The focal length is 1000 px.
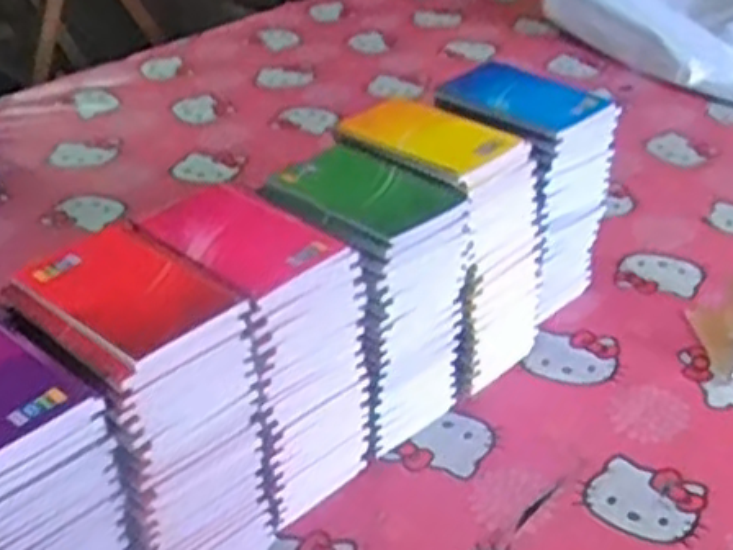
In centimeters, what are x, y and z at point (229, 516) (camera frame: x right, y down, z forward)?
(-8.9, 15.8, 65.4)

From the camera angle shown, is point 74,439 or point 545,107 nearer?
point 74,439

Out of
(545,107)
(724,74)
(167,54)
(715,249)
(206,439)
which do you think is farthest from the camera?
(167,54)

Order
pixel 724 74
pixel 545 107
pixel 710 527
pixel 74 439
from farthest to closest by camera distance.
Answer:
pixel 724 74, pixel 545 107, pixel 710 527, pixel 74 439

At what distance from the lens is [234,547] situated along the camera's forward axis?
667 millimetres

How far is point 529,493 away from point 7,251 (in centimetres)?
61.7

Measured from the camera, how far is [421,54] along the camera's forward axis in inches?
57.45

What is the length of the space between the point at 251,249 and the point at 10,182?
24.29 inches

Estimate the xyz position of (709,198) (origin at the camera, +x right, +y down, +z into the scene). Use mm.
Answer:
(380, -84, 1099)

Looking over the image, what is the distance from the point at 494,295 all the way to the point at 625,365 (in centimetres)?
15.2

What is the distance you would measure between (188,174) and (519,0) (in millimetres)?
830

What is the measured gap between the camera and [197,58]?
59.20 inches

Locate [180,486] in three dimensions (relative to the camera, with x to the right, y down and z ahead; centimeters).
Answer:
(-11.2, 12.8, 60.5)

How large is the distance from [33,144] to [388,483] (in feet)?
2.360

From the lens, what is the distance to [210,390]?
0.594m

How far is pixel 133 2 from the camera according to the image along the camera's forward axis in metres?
2.756

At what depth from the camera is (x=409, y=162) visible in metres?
0.742

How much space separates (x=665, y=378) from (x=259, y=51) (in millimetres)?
892

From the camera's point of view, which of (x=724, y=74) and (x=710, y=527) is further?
(x=724, y=74)

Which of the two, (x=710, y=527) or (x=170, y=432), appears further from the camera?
(x=710, y=527)

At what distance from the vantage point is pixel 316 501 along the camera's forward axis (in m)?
0.724

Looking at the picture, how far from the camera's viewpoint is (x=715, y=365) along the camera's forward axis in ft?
2.801

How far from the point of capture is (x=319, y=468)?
0.711 metres
